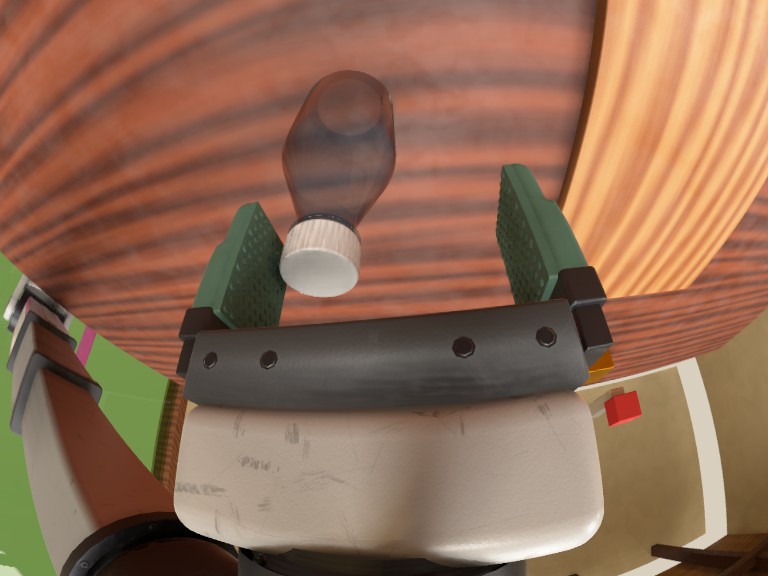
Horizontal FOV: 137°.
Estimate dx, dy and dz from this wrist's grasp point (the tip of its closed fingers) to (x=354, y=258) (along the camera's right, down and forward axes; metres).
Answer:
(-0.011, 0.018, -0.006)

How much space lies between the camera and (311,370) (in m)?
0.066

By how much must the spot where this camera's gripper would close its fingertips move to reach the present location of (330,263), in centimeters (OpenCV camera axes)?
(-1.9, 2.1, -1.0)

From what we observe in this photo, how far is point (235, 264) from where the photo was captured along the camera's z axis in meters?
0.101

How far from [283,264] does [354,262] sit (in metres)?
0.027

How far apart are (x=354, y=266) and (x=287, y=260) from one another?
2.6 cm

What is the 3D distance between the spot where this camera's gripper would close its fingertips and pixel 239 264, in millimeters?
59

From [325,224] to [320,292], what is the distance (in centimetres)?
3.0

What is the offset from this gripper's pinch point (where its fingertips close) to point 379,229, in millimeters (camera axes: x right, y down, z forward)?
(-4, -30, 198)

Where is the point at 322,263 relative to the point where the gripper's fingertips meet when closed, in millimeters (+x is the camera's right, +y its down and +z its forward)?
(-22, 21, -10)

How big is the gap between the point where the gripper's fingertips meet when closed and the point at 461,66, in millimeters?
151

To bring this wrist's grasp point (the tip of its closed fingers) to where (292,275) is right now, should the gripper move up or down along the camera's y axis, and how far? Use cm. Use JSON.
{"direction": "down", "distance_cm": 2.5}

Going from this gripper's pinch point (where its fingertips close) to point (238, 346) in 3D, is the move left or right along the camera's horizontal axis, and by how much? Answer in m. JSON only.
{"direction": "left", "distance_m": 0.035}

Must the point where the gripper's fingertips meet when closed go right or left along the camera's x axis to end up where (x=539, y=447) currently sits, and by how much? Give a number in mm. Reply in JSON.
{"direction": "right", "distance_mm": 28}

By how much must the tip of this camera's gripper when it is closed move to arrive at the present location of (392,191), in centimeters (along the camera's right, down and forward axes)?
(0.8, -5.9, 15.7)

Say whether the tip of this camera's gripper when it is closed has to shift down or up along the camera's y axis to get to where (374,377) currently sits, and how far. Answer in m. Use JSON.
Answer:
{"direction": "down", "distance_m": 0.048}

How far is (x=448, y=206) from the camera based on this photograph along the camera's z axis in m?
0.299

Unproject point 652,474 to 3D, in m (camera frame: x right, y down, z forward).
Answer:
(4.262, 2.961, 3.202)

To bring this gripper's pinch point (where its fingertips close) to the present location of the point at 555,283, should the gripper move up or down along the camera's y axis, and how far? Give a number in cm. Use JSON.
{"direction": "down", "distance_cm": 2.8}

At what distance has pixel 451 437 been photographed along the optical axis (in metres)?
0.052
